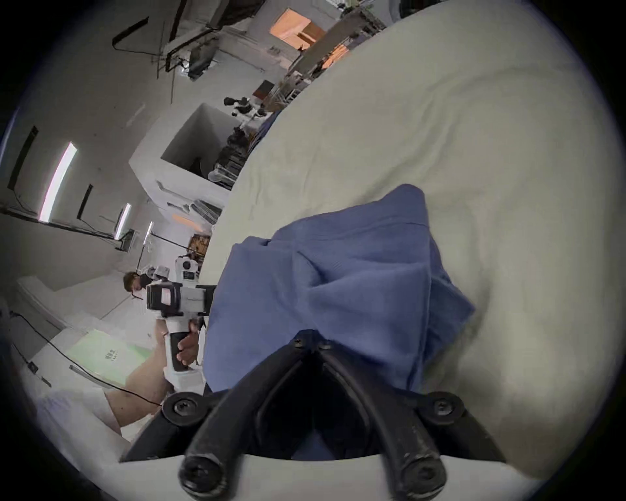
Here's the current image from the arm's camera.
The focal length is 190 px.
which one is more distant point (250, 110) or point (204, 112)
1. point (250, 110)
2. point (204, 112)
2

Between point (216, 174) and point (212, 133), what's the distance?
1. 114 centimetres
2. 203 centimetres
2

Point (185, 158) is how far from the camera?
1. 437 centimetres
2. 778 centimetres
1

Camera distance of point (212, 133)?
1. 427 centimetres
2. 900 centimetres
1

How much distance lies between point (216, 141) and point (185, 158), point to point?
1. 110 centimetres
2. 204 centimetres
1

